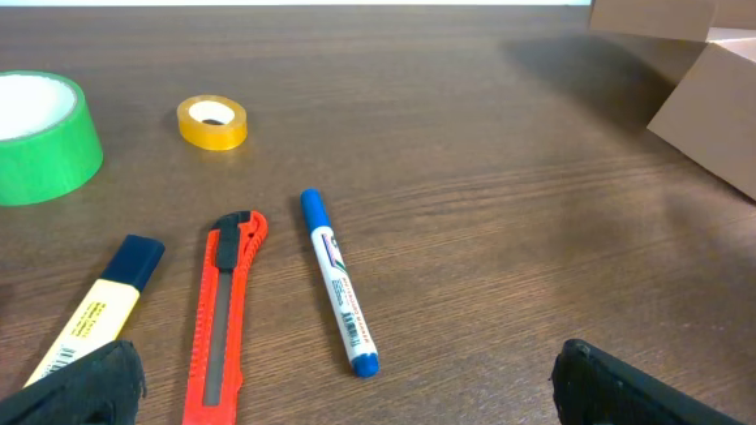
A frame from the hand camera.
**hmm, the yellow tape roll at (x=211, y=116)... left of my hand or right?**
left

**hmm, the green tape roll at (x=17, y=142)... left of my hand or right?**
left

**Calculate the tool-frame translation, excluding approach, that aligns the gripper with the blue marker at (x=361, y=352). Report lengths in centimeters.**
right: 0.5 / down: 9.6

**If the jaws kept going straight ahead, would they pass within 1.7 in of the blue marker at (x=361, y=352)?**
no

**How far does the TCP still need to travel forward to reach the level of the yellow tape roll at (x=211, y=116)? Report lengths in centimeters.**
29.0

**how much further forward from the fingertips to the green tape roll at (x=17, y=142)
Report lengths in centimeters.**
17.2

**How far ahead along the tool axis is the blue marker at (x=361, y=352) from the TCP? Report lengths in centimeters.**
10.0

